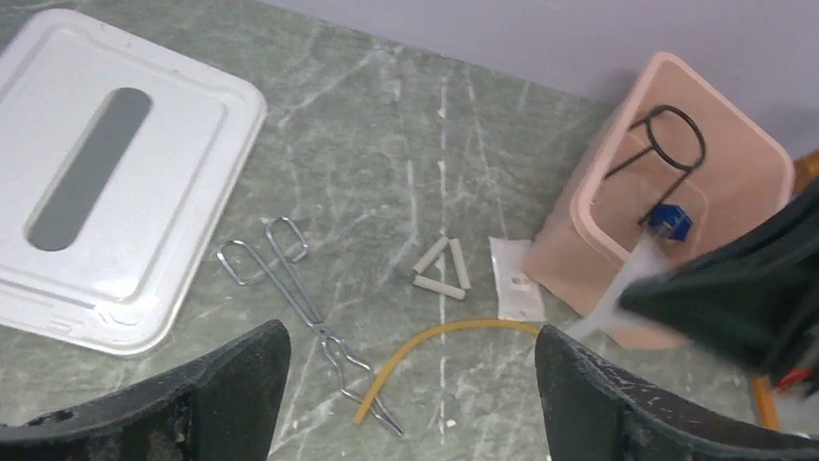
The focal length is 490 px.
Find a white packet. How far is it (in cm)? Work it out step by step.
Position in the image: (514, 283)
Edges: (513, 240), (522, 321)
Span in the image = √((522 − 513)² + (321 − 240)²) = 81 px
Actual span ≈ 9.4 cm
Distance = focal length × actual span / span in the image = 490 × 9.4 / 81 = 56.9 cm
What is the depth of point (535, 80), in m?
0.67
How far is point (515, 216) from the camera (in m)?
0.58
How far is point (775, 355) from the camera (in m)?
0.24
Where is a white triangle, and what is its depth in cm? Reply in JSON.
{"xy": [441, 272], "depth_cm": 51.8}
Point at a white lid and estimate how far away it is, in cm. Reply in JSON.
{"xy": [88, 169], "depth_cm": 41.5}
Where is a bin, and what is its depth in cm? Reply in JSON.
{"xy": [734, 169], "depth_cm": 59.7}
